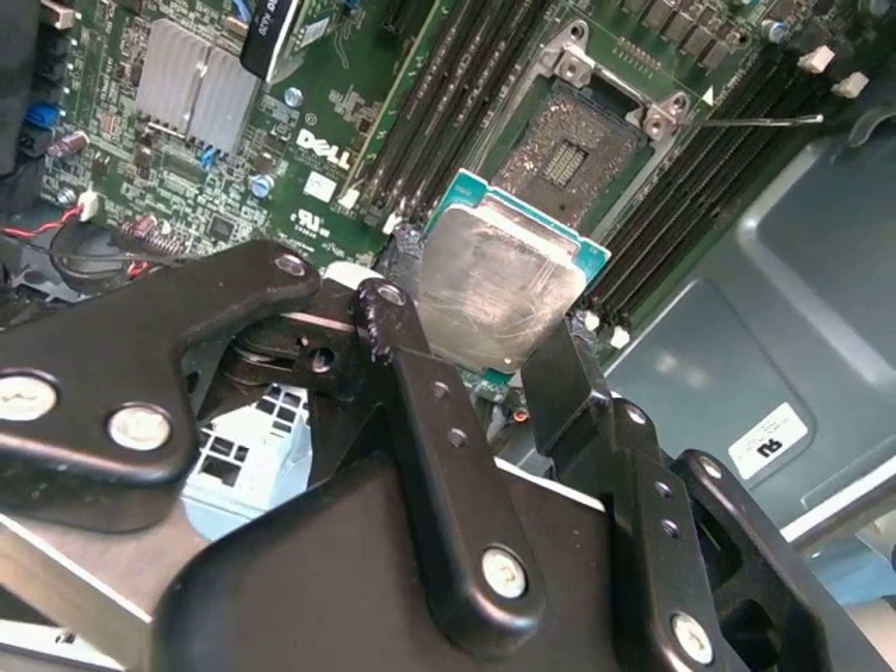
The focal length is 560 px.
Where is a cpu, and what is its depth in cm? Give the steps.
Position in the image: (497, 280)
Edges: (421, 244), (556, 320)
Apparent size = √((556 - 421)² + (320 - 244)²) = 155 px
Physical size ≈ 4.1 cm
Depth = focal length · physical size / apparent size = 560 · 4.1 / 155 = 14.8 cm
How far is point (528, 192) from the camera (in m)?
0.264
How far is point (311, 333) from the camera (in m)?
0.103
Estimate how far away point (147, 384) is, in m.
0.065
